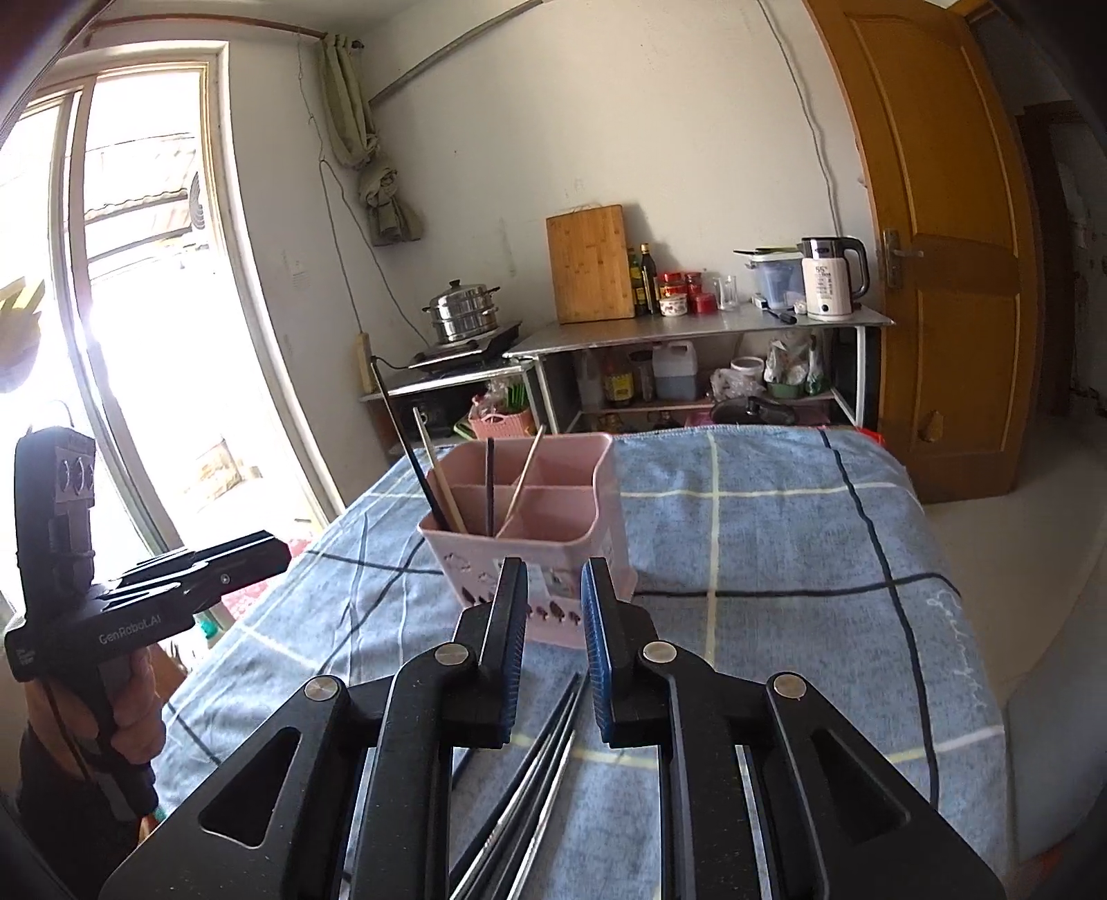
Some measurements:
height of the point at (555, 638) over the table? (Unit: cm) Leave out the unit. 0.0
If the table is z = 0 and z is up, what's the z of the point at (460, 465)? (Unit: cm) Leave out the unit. 12.0
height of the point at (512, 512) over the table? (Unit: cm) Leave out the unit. 9.7
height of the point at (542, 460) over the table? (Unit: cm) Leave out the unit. 11.4
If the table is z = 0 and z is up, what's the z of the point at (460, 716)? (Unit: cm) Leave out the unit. 20.3
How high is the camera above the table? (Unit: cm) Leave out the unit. 26.7
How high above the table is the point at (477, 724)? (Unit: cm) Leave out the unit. 20.2
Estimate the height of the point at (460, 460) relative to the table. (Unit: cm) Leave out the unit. 12.2
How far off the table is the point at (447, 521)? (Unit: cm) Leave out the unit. 9.2
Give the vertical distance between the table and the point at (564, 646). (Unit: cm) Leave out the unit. 0.0
